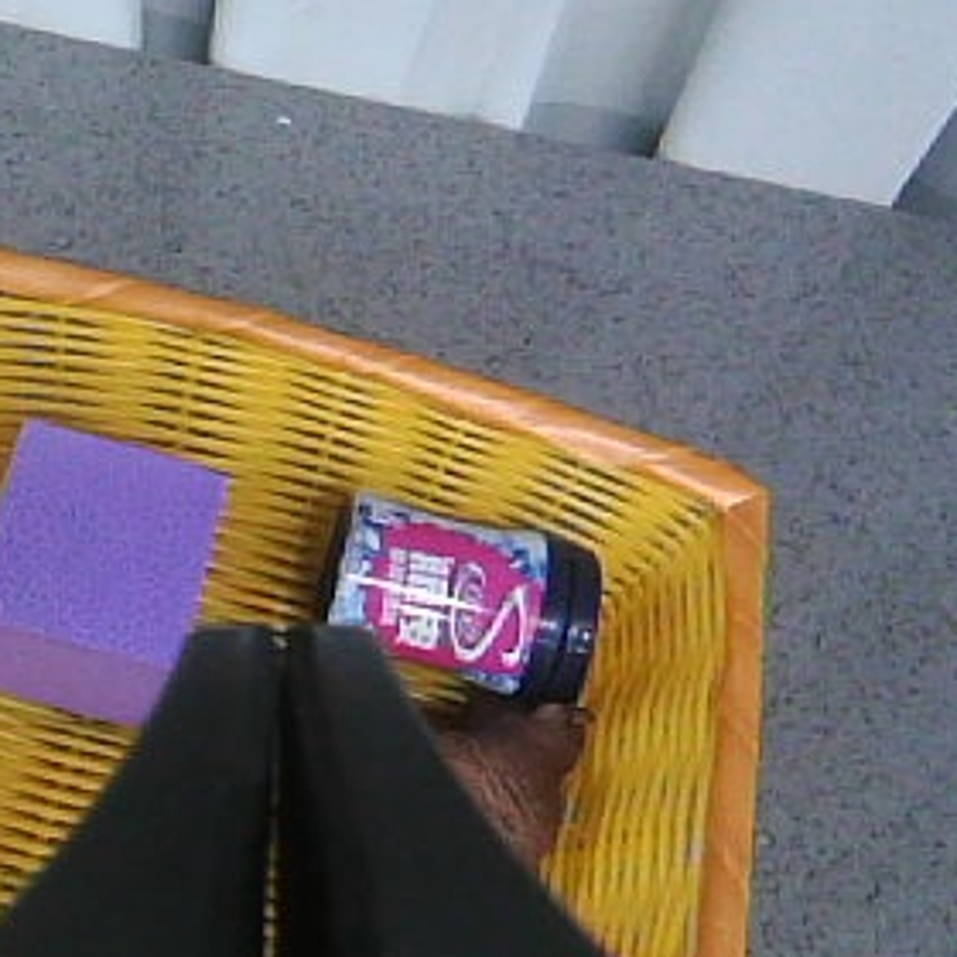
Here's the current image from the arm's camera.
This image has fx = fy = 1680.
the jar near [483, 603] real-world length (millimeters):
79
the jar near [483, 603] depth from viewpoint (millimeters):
486
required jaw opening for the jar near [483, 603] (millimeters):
44
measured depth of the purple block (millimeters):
449
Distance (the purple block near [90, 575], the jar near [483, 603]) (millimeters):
116
